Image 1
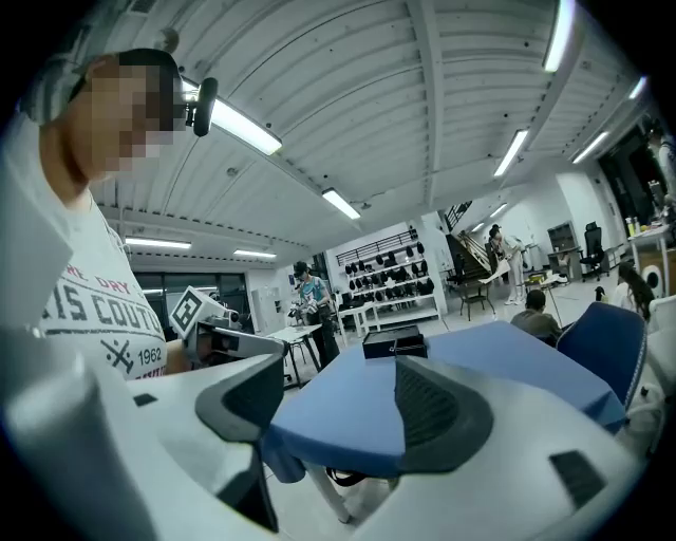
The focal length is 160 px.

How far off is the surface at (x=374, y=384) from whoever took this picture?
44 cm
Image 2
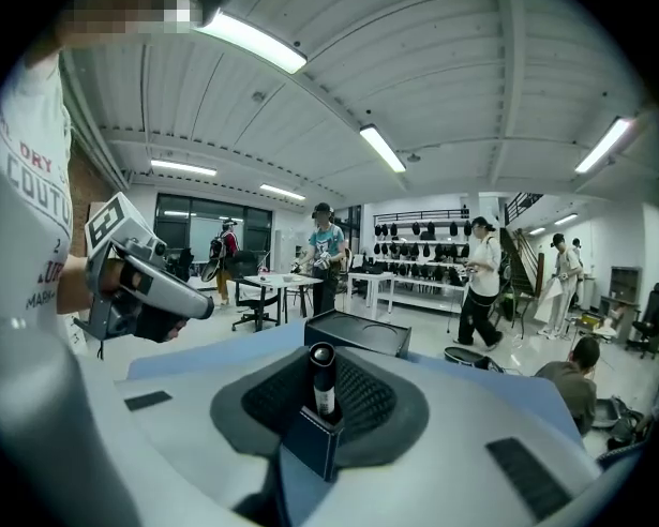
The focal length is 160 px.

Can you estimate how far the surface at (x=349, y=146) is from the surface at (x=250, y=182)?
264 cm
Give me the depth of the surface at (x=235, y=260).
206 cm
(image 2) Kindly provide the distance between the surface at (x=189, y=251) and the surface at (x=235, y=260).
205 cm
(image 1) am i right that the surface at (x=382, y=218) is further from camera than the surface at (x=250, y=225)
yes
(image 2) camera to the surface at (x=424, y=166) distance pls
262 cm
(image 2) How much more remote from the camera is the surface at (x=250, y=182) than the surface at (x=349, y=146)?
126 cm
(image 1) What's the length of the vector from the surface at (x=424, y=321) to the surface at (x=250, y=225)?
435 cm
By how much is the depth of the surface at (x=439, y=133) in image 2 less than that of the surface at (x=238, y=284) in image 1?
284 cm
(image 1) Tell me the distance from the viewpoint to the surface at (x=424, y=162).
219 cm
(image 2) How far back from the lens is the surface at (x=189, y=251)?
294 cm
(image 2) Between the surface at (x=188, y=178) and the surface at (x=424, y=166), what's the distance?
524 cm
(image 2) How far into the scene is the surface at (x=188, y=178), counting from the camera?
283 cm
